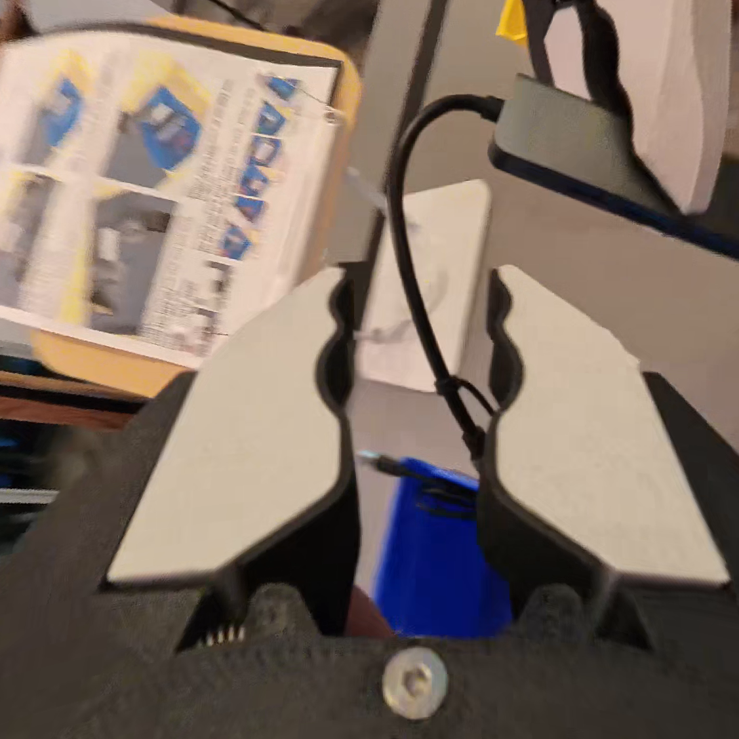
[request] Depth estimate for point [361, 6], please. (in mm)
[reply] About 2478 millimeters.
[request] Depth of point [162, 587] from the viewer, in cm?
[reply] About 7 centimeters from the camera.
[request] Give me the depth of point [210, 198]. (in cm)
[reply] It's about 47 centimeters away.
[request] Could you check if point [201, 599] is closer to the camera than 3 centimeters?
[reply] No.
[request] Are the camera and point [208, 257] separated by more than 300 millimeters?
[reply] Yes.
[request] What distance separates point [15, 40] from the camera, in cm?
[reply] About 143 centimeters.
